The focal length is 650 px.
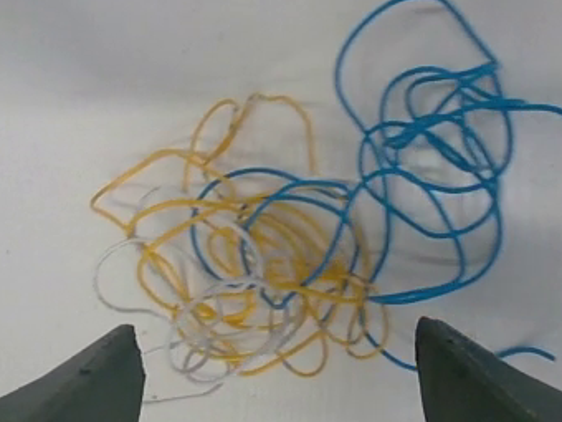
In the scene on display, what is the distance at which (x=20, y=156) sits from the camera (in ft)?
1.013

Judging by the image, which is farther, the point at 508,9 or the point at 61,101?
the point at 61,101

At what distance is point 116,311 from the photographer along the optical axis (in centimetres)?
29.0

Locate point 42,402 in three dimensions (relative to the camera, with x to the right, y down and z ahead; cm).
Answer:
(-3.6, 2.9, 9.4)

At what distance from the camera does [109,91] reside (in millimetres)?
291

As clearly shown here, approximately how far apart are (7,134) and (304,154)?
0.152m

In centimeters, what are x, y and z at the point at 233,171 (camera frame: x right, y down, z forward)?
(-2.0, -1.6, 26.9)

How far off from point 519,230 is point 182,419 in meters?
0.162

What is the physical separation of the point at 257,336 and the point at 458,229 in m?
0.093

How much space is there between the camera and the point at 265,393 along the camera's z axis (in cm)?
26.4

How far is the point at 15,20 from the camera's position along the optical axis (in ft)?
1.013

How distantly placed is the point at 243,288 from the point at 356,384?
0.061 m

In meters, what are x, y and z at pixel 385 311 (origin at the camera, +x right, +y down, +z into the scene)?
(0.041, 0.039, 0.245)

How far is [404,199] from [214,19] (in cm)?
11.0

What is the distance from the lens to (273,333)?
0.262 m

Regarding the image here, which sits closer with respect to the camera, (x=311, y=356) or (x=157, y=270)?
(x=311, y=356)

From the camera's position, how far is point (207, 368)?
10.76 inches

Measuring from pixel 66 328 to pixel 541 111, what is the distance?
0.738 feet

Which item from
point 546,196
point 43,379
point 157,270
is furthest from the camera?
point 157,270

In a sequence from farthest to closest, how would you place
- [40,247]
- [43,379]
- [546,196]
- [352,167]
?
1. [40,247]
2. [352,167]
3. [546,196]
4. [43,379]

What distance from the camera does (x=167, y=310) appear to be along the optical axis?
28.0 centimetres

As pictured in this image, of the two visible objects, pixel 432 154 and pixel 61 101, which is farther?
pixel 61 101

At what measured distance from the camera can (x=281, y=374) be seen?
26.1cm
